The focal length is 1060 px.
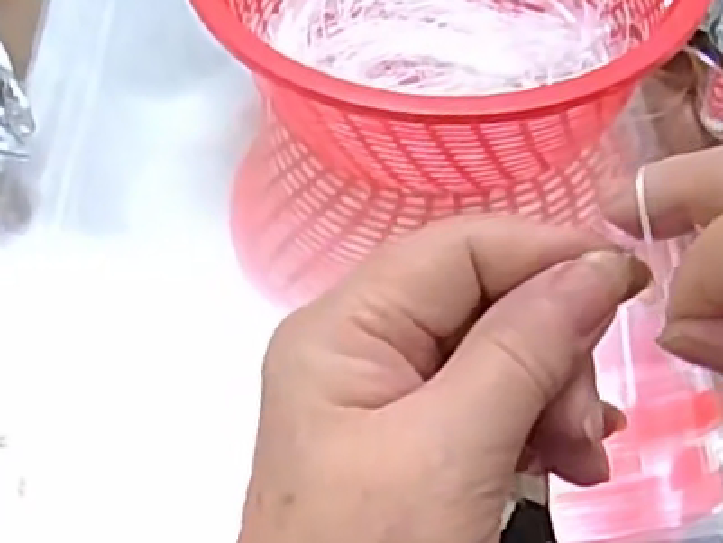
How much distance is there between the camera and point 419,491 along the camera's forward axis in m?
0.20

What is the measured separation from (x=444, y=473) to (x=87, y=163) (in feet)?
0.82

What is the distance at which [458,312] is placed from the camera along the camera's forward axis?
22.5cm

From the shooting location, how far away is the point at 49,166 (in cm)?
40.3

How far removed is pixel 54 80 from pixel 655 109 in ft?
0.81

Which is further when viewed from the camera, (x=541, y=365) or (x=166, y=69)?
(x=166, y=69)

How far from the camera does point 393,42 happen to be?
42.5cm

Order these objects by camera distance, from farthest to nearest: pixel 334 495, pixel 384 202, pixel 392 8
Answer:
1. pixel 392 8
2. pixel 384 202
3. pixel 334 495

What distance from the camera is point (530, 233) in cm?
22.8

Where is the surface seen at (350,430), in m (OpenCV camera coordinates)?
(-0.002, 0.030, 0.205)

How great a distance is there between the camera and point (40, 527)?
1.046ft

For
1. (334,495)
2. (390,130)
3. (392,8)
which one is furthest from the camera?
(392,8)

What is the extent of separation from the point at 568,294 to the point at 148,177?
9.00 inches

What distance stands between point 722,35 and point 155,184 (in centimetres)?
23.5

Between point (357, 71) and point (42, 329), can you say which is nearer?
point (42, 329)

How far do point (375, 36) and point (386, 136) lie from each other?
0.10 metres

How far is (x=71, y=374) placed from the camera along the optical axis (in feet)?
1.16

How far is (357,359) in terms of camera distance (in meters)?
0.21

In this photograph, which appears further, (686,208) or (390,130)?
(390,130)

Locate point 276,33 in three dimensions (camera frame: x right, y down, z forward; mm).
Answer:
(-34, -96, 425)

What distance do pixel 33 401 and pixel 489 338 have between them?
0.18m

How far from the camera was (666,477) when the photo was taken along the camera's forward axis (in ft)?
1.02

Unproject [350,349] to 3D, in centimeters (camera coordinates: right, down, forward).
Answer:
(-0.2, 1.5, 21.2)
